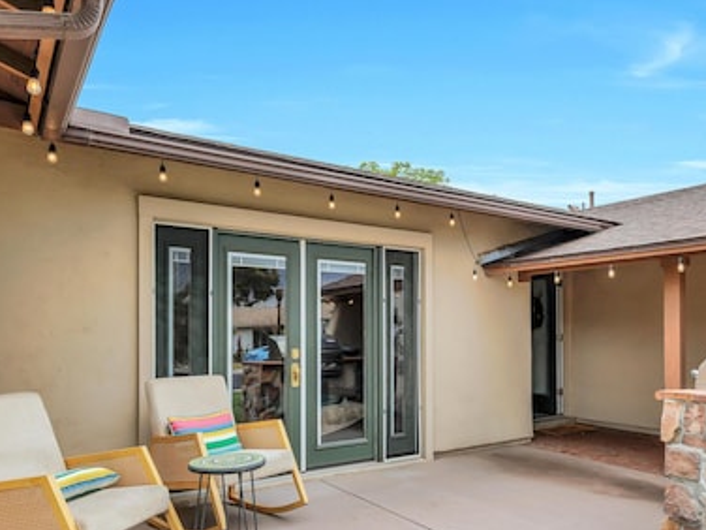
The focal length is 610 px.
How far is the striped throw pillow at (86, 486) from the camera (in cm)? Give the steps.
Edges: (60, 492), (117, 472)
Real size ≈ 35.8 cm
Size in the image = √((117 - 60)² + (492 - 472)²) = 60 px
Distance from the camera = focal length · real size / size in the image = 610 · 35.8 / 60 = 364.0 cm
